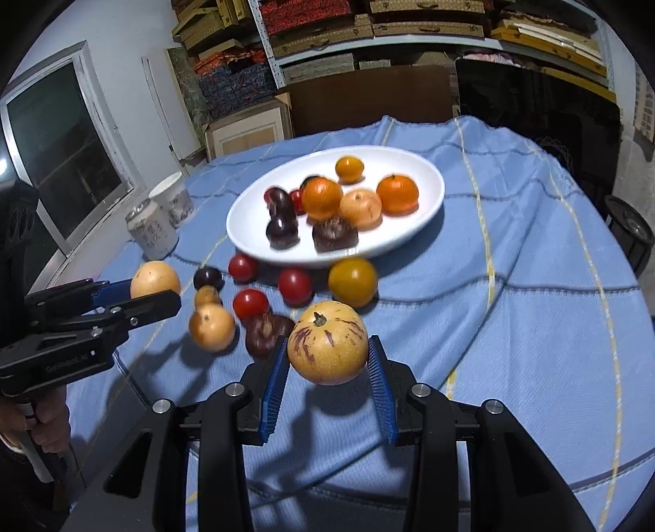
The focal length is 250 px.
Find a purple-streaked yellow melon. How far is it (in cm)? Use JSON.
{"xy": [327, 343], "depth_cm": 10.3}
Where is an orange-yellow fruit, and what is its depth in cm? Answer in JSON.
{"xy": [351, 282], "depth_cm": 17.9}
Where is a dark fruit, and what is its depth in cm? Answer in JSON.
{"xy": [266, 334], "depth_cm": 17.6}
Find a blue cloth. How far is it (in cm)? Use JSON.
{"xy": [511, 286], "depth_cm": 17.0}
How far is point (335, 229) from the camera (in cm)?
22.3
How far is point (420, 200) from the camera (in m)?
0.26
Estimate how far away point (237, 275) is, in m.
0.23
